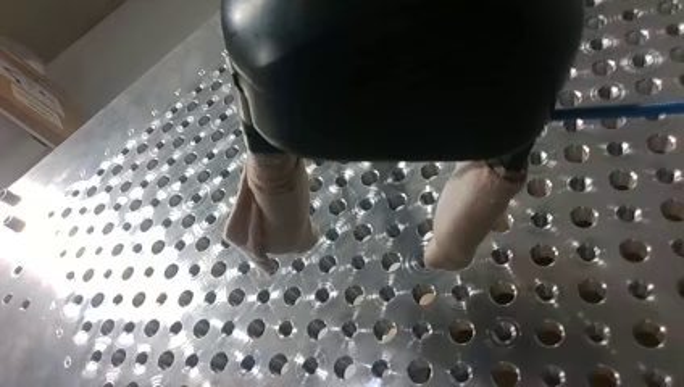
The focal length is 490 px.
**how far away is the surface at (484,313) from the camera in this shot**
17.1 cm

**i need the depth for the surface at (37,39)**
211.9 cm

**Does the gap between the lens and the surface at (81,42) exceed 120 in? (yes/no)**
No

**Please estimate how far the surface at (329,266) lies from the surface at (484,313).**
6.8 cm

